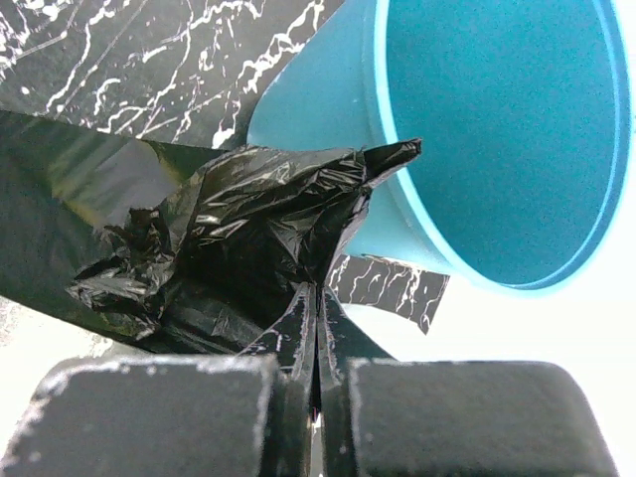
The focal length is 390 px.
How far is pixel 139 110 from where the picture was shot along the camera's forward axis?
37.3cm

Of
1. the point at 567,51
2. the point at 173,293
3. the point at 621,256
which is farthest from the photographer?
the point at 621,256

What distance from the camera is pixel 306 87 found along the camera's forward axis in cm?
25.8

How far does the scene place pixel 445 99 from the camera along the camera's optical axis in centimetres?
40.0

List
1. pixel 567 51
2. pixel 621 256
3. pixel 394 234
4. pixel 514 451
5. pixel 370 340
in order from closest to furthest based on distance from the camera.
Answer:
1. pixel 514 451
2. pixel 370 340
3. pixel 394 234
4. pixel 567 51
5. pixel 621 256

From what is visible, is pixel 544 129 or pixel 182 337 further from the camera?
pixel 544 129

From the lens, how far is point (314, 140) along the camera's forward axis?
24.6 centimetres

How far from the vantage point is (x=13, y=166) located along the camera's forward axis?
32.7cm

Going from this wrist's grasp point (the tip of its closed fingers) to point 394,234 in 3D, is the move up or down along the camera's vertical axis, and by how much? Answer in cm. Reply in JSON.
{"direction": "up", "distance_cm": 2.4}

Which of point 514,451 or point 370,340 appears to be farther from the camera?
point 370,340

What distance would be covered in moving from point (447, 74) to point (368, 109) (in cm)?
24.8

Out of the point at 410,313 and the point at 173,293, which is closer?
the point at 173,293

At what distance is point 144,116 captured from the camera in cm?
37.6

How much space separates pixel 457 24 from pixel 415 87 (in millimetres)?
78

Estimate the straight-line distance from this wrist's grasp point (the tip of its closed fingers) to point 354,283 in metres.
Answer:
0.357

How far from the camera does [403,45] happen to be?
1.251 feet

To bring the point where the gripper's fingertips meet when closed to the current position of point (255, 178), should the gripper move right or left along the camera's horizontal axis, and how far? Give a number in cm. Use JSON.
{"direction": "left", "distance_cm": 2.1}

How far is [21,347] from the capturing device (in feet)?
1.092

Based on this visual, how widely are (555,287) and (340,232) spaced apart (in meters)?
0.186

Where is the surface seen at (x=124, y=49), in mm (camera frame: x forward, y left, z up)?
(366, 187, 184)

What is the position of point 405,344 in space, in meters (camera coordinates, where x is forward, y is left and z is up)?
(0.413, -0.089, -0.108)

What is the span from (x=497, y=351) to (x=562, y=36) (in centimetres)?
40.2

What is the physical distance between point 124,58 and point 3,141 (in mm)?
128

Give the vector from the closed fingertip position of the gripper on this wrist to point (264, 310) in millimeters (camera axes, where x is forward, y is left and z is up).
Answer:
(1, 20, -7)

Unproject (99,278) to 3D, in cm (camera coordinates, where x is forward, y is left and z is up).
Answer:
(15.0, 8.6, -1.4)

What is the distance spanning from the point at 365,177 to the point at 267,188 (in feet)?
0.108

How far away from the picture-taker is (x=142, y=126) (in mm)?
375
